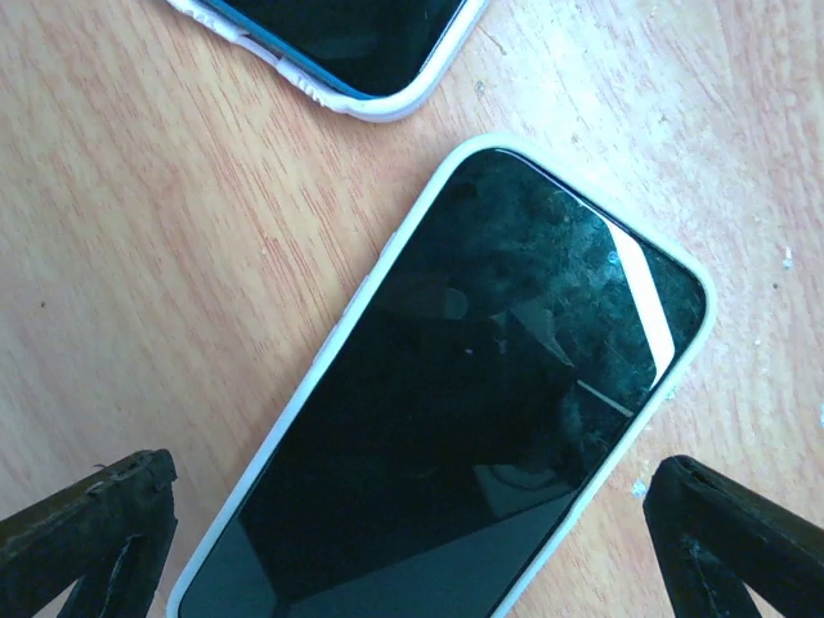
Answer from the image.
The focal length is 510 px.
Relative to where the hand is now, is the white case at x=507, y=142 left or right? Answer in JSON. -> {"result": "right"}
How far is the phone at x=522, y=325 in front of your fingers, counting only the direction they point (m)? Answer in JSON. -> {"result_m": 0.036}
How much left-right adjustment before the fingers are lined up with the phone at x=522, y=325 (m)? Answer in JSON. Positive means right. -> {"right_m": 0.026}
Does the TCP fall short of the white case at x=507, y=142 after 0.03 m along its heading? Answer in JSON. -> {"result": true}
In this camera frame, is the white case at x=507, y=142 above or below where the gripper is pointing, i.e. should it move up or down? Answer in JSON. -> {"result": "up"}
